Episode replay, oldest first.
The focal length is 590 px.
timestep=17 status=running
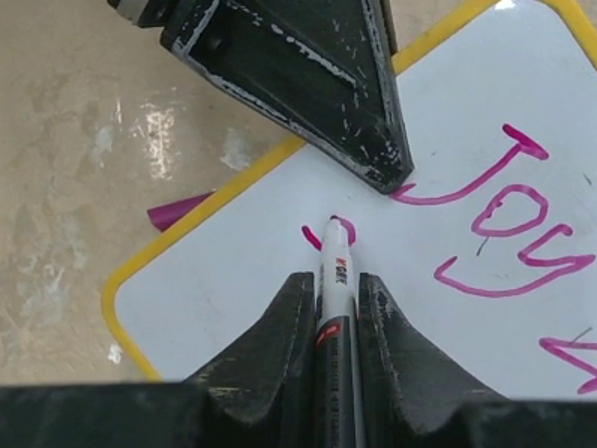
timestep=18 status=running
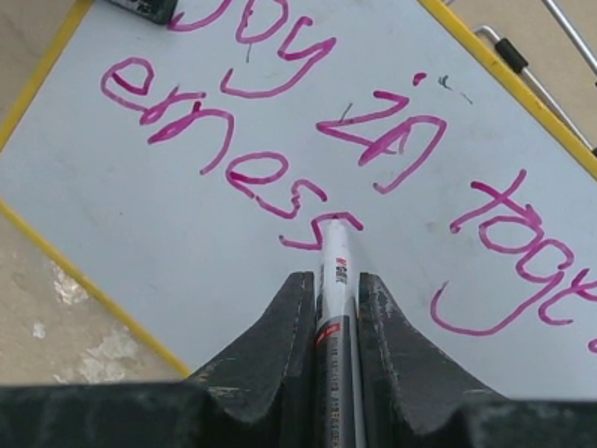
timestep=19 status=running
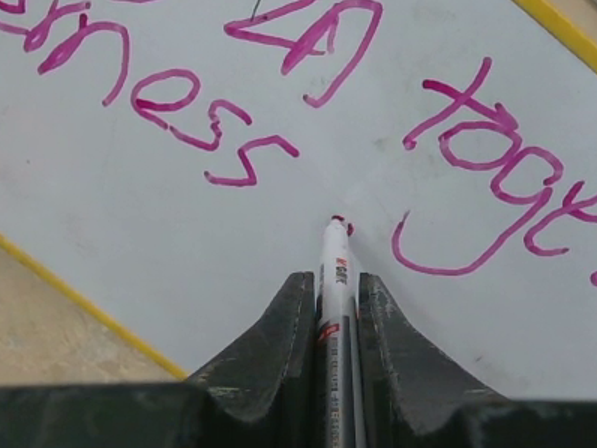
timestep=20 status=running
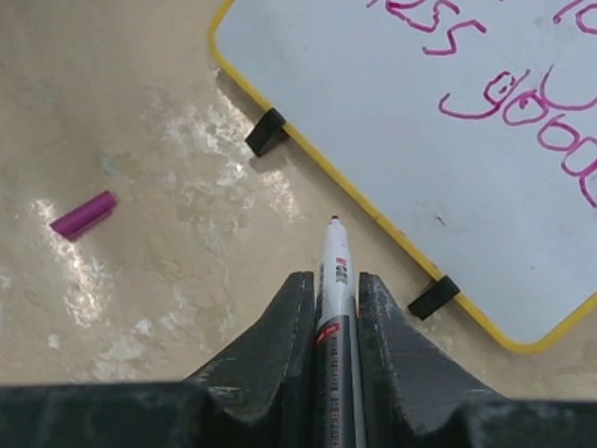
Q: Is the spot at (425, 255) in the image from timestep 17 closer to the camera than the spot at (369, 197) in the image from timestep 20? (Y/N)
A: Y
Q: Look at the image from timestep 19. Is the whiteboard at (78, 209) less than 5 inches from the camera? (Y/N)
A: N
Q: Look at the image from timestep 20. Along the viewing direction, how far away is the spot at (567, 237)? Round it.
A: 13 inches
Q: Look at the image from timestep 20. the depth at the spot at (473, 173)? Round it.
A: 13 inches
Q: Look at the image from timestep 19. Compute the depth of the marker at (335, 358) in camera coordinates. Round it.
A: 4 inches
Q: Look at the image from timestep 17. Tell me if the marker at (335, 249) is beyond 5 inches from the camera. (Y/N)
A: Y
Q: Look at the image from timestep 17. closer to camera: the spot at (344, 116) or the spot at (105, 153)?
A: The spot at (344, 116)
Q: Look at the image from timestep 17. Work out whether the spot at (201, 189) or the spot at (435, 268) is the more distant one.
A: The spot at (201, 189)
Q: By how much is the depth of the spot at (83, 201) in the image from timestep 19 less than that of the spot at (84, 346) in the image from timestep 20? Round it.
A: 5 inches
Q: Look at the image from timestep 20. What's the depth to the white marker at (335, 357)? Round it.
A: 5 inches
